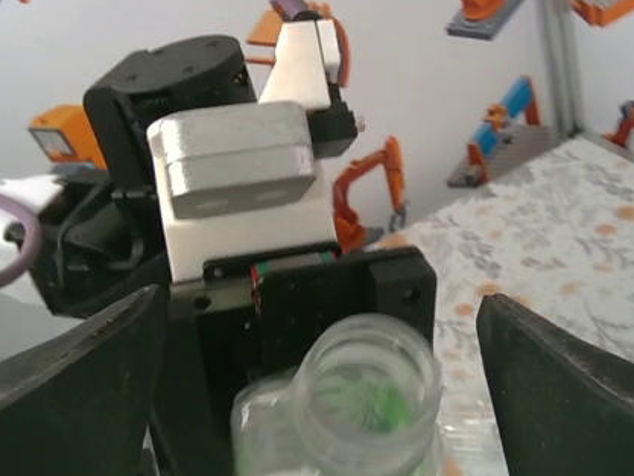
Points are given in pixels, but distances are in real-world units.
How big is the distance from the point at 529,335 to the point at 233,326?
105 mm

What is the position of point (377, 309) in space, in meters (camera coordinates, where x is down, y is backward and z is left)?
(0.023, -0.197, -0.020)

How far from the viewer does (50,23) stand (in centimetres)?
66.2

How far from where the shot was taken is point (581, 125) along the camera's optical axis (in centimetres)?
93.4

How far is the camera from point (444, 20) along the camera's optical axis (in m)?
0.809

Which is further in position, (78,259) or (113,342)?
(78,259)

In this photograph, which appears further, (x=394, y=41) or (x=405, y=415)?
(x=394, y=41)

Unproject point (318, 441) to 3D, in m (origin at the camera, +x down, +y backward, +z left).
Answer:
(0.051, -0.152, 0.000)

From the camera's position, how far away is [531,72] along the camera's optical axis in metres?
0.893

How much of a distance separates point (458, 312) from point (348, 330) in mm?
565

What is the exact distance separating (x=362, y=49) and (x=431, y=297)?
0.651m

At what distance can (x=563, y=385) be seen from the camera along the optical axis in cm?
9.7

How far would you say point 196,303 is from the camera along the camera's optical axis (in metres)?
0.194

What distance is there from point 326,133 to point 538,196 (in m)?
0.703

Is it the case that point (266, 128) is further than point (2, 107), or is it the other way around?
point (2, 107)

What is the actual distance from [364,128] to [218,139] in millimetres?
707

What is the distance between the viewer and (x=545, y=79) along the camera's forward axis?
90.8cm

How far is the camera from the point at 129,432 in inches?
4.95

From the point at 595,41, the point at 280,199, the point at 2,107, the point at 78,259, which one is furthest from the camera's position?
the point at 595,41

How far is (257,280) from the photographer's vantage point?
0.620 ft

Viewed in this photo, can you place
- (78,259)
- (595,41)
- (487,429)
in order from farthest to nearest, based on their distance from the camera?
(595,41) → (487,429) → (78,259)

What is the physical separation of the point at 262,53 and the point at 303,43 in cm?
60.0

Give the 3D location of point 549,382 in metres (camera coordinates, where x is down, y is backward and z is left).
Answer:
(0.025, -0.103, -0.040)
